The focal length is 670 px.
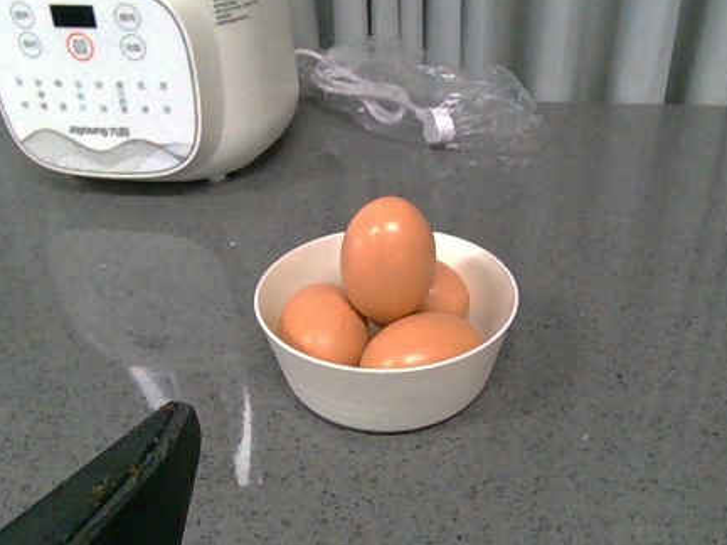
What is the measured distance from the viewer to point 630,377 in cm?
31.9

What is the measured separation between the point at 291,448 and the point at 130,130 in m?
0.291

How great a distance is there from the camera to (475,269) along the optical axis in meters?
0.336

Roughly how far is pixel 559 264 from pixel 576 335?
0.245ft

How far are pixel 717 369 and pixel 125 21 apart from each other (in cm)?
40.9

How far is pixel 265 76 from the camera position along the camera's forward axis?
515mm

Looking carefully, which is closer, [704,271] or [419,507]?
[419,507]

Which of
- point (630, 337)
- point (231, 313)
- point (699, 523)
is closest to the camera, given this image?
point (699, 523)

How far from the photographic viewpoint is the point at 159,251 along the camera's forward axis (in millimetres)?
444

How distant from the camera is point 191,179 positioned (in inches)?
20.46

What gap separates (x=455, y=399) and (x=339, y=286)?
0.269 feet

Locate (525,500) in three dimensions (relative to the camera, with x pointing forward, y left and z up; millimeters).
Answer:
(259, -64, -90)

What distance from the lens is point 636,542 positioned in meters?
0.239

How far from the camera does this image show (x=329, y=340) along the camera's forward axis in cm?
29.5

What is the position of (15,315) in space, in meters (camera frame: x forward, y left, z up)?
(0.386, 0.195, -0.024)

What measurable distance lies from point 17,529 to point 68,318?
0.335m

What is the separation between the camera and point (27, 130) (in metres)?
0.496

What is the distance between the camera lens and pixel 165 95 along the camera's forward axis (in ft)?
1.521

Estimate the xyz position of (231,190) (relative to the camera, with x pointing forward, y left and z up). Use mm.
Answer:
(528, 102, 64)

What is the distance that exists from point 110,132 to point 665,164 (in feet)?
1.456

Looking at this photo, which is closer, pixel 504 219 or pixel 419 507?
pixel 419 507

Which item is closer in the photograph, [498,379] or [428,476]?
[428,476]

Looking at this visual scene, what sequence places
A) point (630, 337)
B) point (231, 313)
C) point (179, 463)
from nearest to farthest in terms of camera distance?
point (179, 463) → point (630, 337) → point (231, 313)
